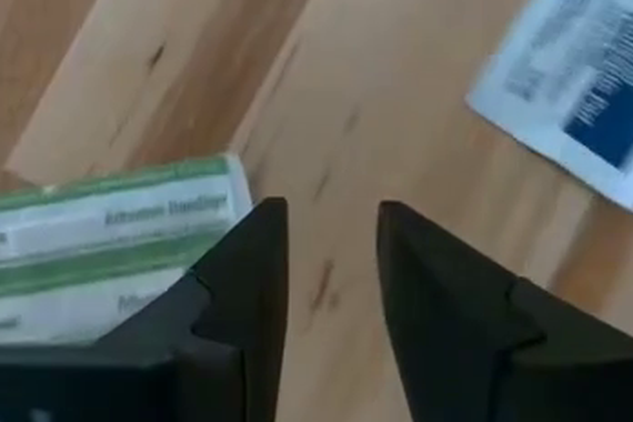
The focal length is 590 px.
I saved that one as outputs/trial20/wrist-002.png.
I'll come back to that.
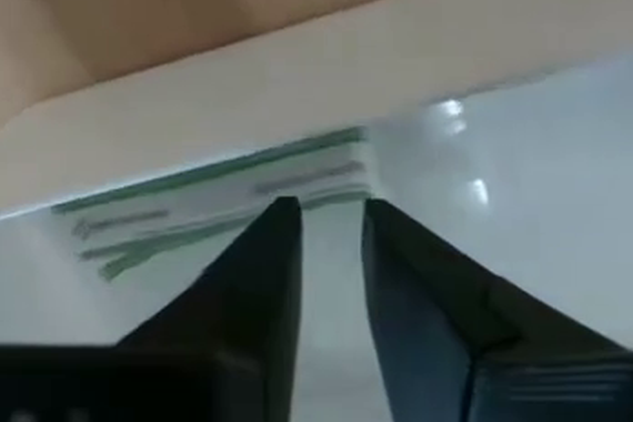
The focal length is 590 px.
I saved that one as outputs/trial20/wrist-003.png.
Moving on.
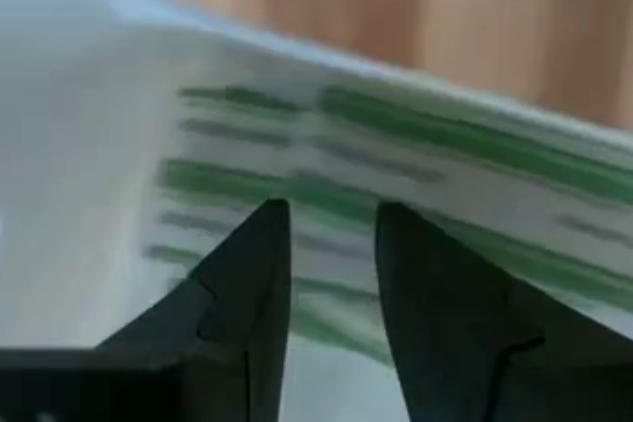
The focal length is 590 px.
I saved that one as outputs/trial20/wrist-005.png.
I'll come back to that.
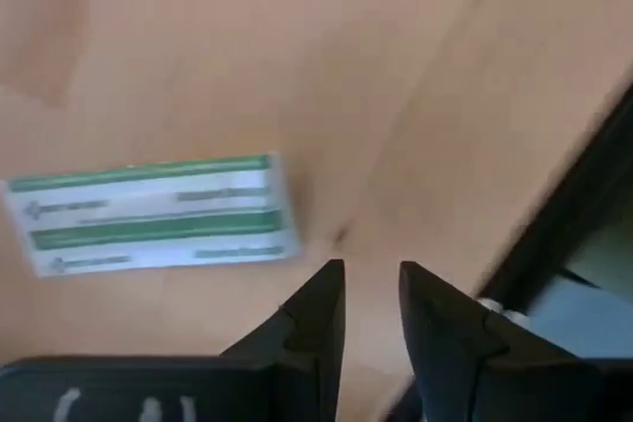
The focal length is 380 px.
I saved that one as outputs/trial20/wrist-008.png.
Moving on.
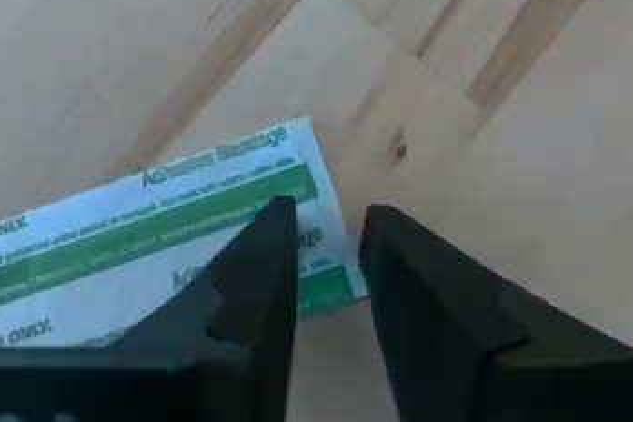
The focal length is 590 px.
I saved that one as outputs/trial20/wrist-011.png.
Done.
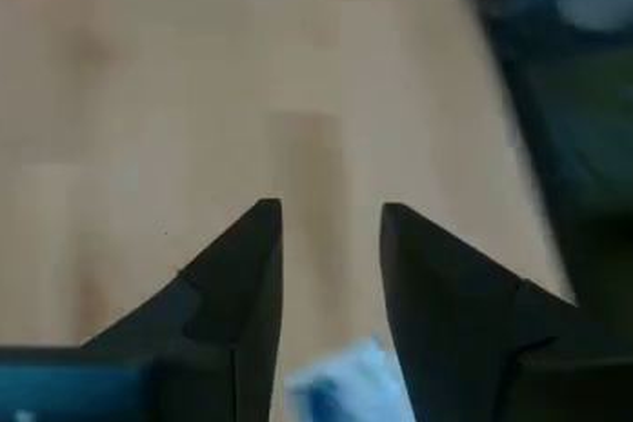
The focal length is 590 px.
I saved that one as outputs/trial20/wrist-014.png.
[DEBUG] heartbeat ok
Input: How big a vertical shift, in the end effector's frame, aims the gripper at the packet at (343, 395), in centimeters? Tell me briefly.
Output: Approximately 12.7cm down.
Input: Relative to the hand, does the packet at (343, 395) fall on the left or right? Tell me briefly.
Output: Hmm, right.
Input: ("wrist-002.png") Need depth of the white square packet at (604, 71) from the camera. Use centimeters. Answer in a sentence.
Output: That's 15.5cm.
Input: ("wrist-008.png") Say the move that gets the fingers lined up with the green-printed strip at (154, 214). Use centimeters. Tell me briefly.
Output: 7.0cm to the left and 1.5cm up.
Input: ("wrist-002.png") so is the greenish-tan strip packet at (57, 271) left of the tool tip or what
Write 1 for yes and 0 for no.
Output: 1
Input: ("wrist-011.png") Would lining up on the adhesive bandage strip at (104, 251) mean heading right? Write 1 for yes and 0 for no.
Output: 0
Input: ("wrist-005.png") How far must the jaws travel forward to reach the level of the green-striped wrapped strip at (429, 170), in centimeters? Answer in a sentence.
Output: It's 1.4cm.
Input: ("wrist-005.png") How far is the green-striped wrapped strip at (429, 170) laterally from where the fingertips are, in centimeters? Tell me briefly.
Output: Should be 1.9cm to the right.
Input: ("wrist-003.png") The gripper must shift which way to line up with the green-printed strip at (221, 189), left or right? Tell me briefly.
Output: Left for the green-printed strip at (221, 189).
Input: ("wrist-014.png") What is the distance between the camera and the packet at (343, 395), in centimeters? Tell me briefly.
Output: 23.9cm.
